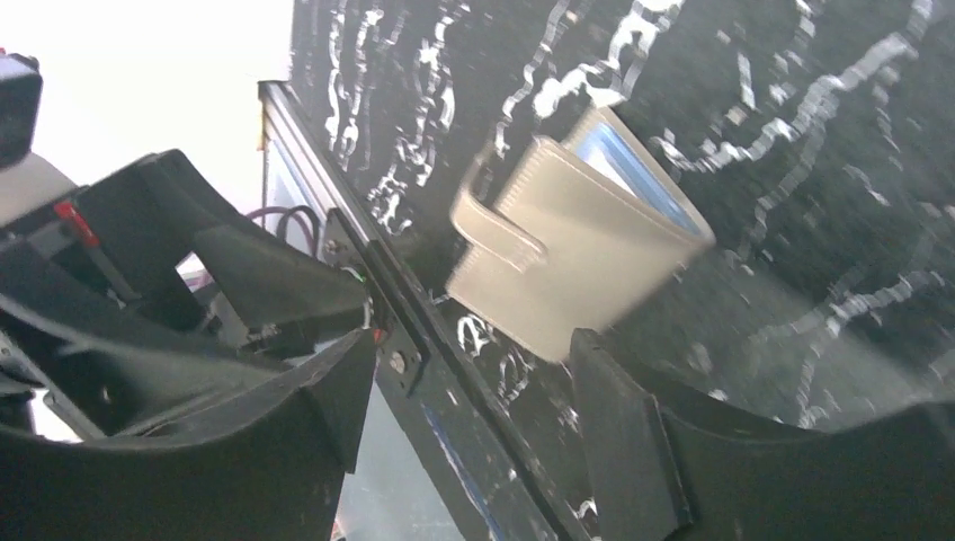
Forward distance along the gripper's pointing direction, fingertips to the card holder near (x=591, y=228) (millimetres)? Roughly 58 mm ahead of the tips.
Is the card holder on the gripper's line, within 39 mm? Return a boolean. False
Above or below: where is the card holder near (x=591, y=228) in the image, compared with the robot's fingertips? In the image, the card holder near (x=591, y=228) is above the robot's fingertips.
